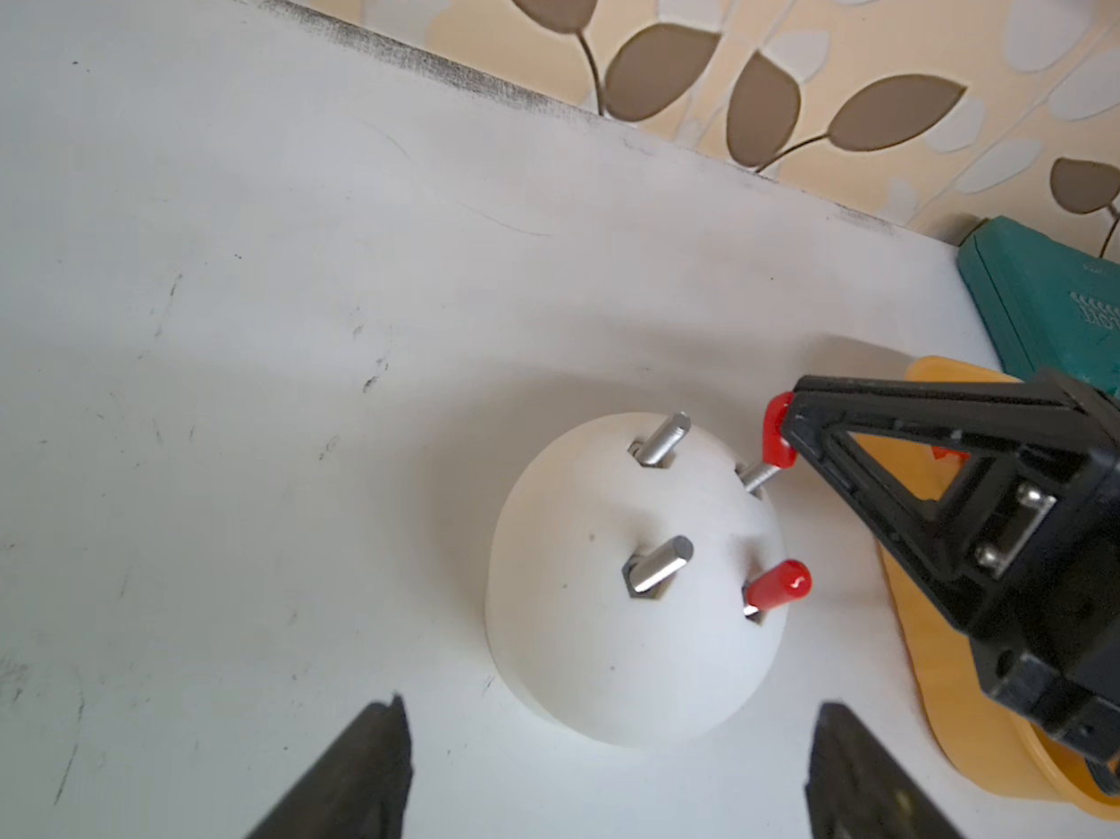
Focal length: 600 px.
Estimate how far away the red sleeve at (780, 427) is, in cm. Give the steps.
Physical size ≈ 2.4 cm
Edges: (780, 395), (780, 468)
Size in the image = 468 − 395 = 73 px
Distance from the camera = focal length × physical size / size in the image = 600 × 2.4 / 73 = 19.7 cm
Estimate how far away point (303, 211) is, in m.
0.33
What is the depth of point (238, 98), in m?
0.35
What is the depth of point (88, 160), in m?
0.30
